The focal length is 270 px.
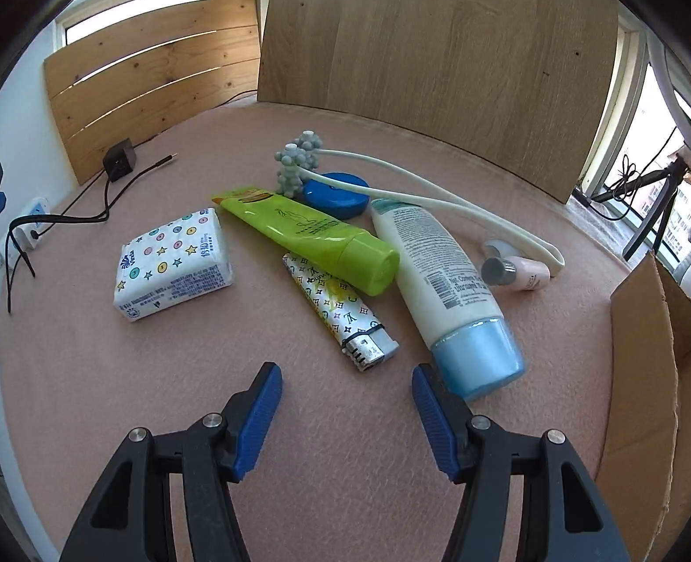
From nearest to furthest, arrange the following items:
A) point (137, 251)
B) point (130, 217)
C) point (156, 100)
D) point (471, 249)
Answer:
1. point (137, 251)
2. point (471, 249)
3. point (130, 217)
4. point (156, 100)

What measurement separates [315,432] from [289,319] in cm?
6.0

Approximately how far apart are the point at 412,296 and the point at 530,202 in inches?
8.72

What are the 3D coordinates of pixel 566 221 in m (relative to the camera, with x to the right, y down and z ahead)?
(0.249, -0.072, 0.228)

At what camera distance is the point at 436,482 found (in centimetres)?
9.0

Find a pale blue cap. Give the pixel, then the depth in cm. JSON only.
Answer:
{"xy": [479, 357], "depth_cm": 10.3}

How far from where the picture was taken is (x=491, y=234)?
194 mm

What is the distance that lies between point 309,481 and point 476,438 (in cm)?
7.2

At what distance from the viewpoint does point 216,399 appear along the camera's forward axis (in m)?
0.111

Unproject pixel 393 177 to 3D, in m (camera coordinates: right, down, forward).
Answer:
(0.044, -0.096, 0.237)

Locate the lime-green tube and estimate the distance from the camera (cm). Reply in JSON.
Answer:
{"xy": [309, 235], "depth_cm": 14.1}

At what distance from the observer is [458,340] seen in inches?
4.28

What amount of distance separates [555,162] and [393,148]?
20.7 cm

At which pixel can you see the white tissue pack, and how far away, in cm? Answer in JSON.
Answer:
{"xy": [173, 265], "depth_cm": 12.6}

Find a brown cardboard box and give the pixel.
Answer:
[643,367]

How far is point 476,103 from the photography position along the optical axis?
25.9 cm

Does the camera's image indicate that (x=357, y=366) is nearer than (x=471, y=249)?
Yes

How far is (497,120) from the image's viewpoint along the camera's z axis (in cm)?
25.6

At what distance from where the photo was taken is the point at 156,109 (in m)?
0.329

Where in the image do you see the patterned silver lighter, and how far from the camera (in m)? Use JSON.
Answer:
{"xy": [340, 314], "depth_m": 0.131}

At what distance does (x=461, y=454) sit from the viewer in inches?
2.34

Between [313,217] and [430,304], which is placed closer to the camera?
[430,304]
